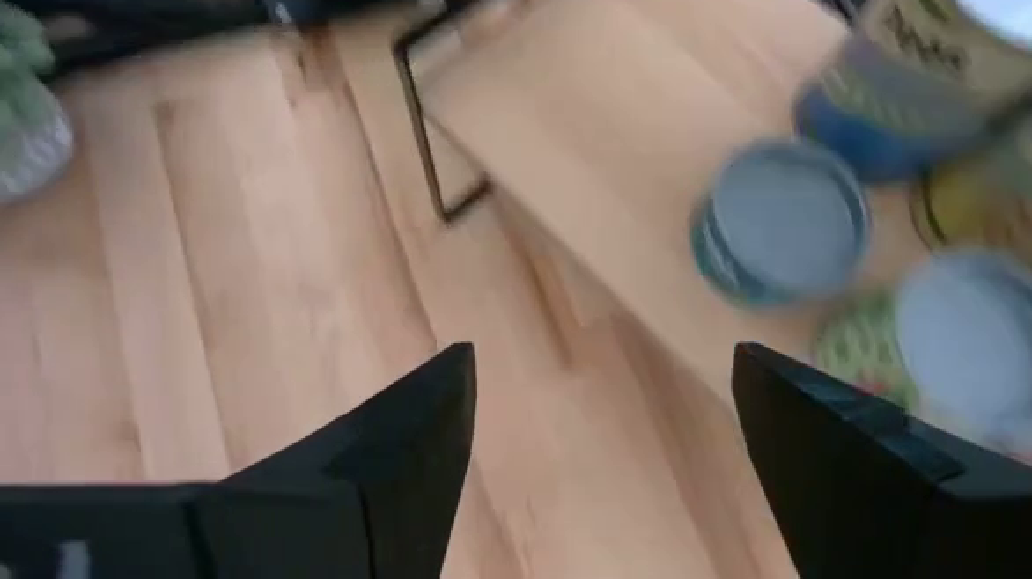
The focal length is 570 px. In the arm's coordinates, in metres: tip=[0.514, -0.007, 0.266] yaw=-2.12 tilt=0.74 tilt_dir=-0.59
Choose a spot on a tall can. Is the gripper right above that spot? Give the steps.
Tall can: at (1027, 197)
Going straight down, the gripper lands at: (560, 450)
Offset right in the image ~ 0.166 m
Offset up in the image ~ 0.077 m
Image right, in the arm's axes = (cos(yaw), sin(yaw)) = (cos(-2.12), sin(-2.12)) = (-0.522, -0.853)
Image up, in the arm's axes = (-sin(yaw), cos(yaw)) = (0.853, -0.522)
Move = offset right * image right + offset up * image up = 0.166 * (-0.522, -0.853) + 0.077 * (0.853, -0.522) = (-0.021, -0.182) m
Goal = tip + move = (0.514, -0.007) + (-0.021, -0.182) = (0.493, -0.189) m
Length of the move = sqrt((-0.021)**2 + (-0.182)**2) = 0.183 m
Lined up (within 0.02 m)? 0.183 >= 0.02, so no
